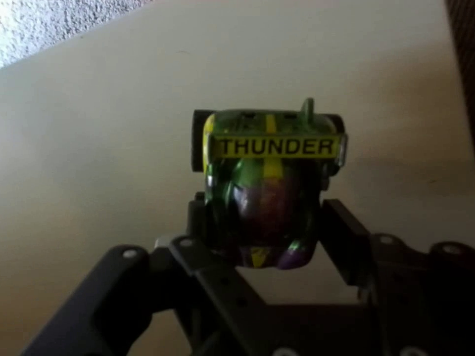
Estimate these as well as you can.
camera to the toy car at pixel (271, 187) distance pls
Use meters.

0.133

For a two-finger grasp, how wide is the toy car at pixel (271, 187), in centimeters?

4.9

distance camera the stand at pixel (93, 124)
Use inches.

10.0

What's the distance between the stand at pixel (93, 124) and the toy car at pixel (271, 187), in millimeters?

163

